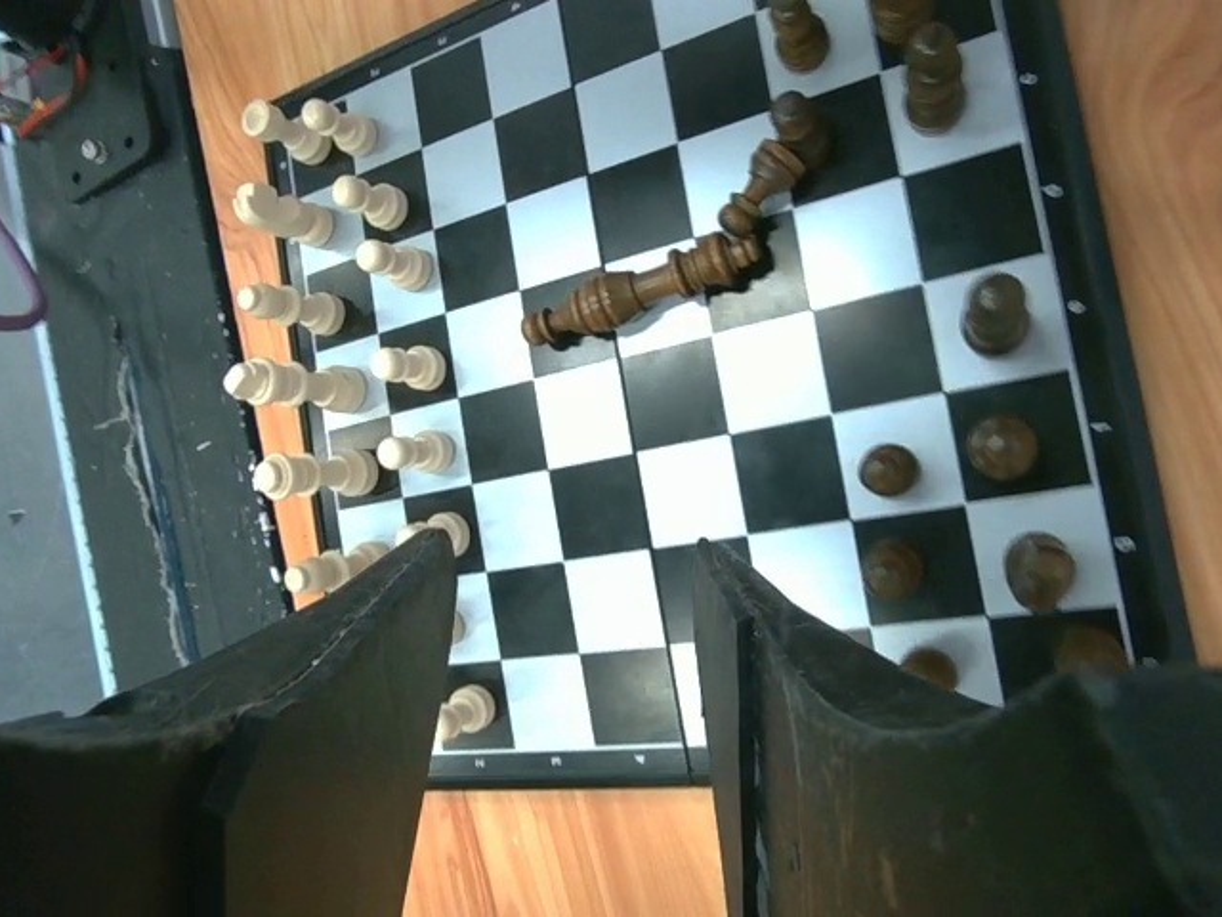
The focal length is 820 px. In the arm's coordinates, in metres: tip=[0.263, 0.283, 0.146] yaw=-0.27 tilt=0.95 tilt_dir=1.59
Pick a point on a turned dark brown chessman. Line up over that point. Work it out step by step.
Turned dark brown chessman: at (619, 295)
Spot straight below the gripper: (727, 516)
Offset right in the picture ≈ -0.029 m
Offset up in the picture ≈ 0.069 m
Picture right, in the arm's axes = (cos(yaw), sin(yaw)) = (cos(-0.27), sin(-0.27)) = (0.964, -0.267)
Picture up, in the arm's axes = (-sin(yaw), cos(yaw)) = (0.267, 0.964)
Move = offset right · picture right + offset up · picture up = -0.029 · (0.964, -0.267) + 0.069 · (0.267, 0.964) = (-0.010, 0.074) m
Goal = tip + move = (0.263, 0.283) + (-0.010, 0.074) = (0.253, 0.357) m
Length of the move = √((-0.010)² + 0.074²) = 0.075 m
Lined up before moving (within 0.02 m)? 0.075 ≥ 0.02, so no
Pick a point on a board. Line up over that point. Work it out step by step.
Board: at (568, 113)
Spot straight below the gripper: (727, 516)
Offset right in the picture ≈ -0.054 m
Offset up in the picture ≈ 0.135 m
Picture right, in the arm's axes = (cos(yaw), sin(yaw)) = (cos(-0.27), sin(-0.27)) = (0.964, -0.267)
Picture up, in the arm's axes = (-sin(yaw), cos(yaw)) = (0.267, 0.964)
Move = offset right · picture right + offset up · picture up = -0.054 · (0.964, -0.267) + 0.135 · (0.267, 0.964) = (-0.016, 0.145) m
Goal = tip + move = (0.263, 0.283) + (-0.016, 0.145) = (0.247, 0.428) m
Length of the move = √((-0.016)² + 0.145²) = 0.146 m
Lined up before moving (within 0.02 m)? 0.146 ≥ 0.02, so no
